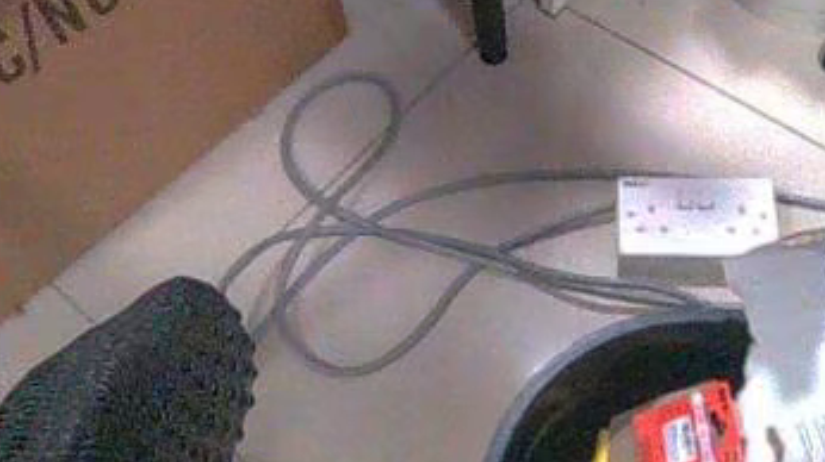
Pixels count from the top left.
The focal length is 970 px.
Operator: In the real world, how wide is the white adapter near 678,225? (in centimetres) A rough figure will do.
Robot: 10cm
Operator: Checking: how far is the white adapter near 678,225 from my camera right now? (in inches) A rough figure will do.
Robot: 34in
